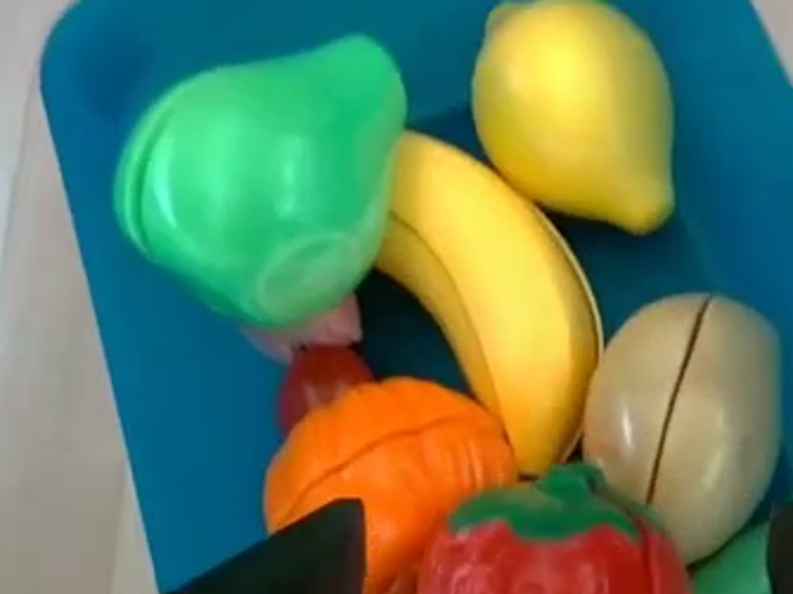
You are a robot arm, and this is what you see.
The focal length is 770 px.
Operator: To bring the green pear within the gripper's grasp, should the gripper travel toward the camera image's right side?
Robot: no
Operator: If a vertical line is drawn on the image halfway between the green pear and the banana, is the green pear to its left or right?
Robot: left
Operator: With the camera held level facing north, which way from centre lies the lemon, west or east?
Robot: east
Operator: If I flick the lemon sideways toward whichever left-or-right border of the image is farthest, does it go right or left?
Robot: left
